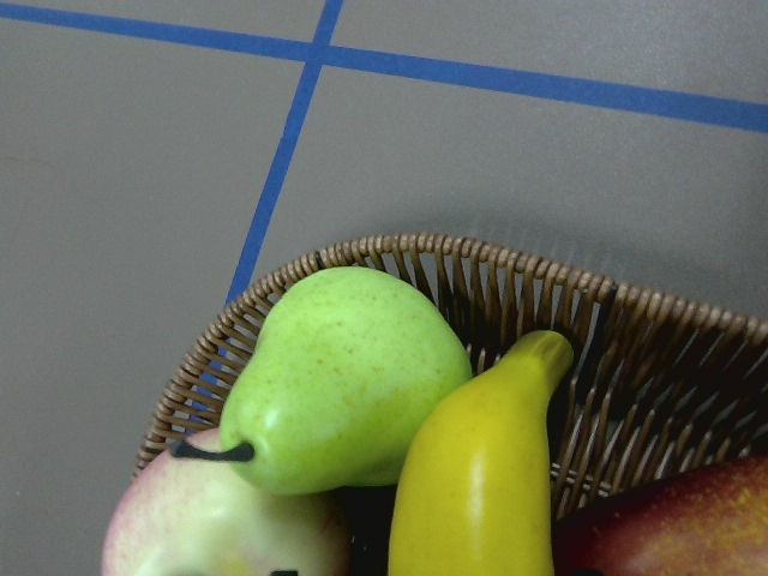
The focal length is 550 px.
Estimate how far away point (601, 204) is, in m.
0.211
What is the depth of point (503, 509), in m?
0.125
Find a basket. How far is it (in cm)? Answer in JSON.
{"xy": [663, 395], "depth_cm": 18.6}
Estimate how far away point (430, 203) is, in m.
0.238
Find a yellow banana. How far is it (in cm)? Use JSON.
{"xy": [471, 516], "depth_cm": 12.4}
